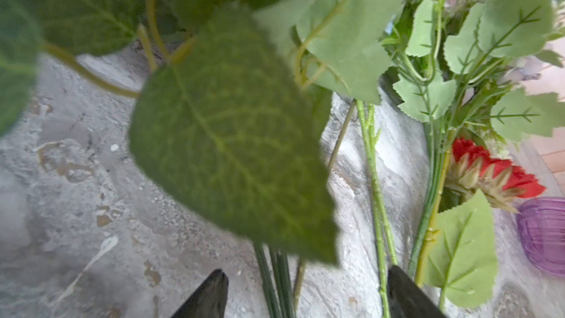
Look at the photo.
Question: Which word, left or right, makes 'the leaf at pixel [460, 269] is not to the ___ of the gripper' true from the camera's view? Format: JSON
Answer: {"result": "left"}

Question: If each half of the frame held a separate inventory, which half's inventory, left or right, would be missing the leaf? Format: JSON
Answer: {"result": "left"}

